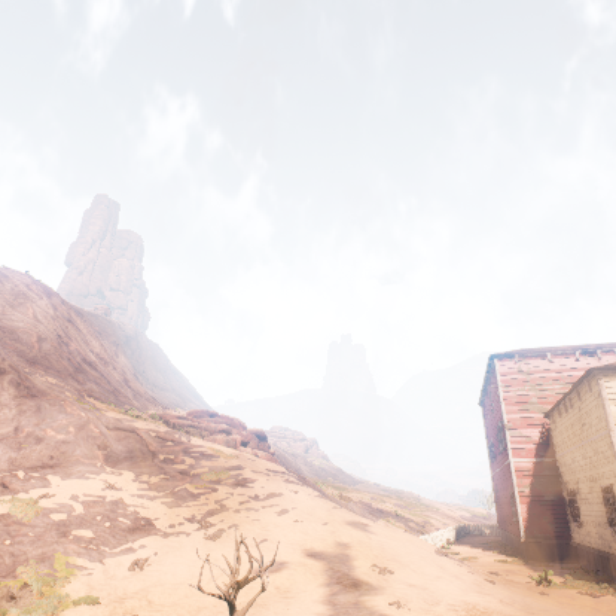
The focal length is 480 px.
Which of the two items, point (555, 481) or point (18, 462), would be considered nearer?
point (18, 462)

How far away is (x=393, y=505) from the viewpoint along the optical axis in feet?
188

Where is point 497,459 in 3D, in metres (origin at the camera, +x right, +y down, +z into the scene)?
(13.35, 10.77, 34.62)

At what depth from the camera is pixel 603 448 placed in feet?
58.7

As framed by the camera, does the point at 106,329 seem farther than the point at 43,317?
Yes

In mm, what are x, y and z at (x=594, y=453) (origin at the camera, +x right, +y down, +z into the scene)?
(11011, 5634, 19022)

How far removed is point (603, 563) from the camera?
19.9 metres

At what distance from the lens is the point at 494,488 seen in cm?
3990

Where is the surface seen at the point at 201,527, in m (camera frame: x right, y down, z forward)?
(-3.84, 7.85, 16.96)

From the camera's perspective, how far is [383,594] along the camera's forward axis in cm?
1228

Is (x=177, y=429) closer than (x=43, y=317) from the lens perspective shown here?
Yes

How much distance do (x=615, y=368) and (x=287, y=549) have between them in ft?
42.3

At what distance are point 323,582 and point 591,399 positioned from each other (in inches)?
486

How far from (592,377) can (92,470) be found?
66.2ft

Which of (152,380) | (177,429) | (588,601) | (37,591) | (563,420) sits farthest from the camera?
(152,380)

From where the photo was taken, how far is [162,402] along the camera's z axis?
64297mm

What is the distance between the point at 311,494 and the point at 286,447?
2122 inches

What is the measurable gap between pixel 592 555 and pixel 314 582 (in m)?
15.1

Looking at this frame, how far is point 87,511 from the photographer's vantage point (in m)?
16.3

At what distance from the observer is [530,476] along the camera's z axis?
88.8 feet

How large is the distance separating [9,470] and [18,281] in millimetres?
30759

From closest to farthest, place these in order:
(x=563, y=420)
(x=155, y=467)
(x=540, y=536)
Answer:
(x=155, y=467) < (x=563, y=420) < (x=540, y=536)

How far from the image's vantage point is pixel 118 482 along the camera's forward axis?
19628 mm
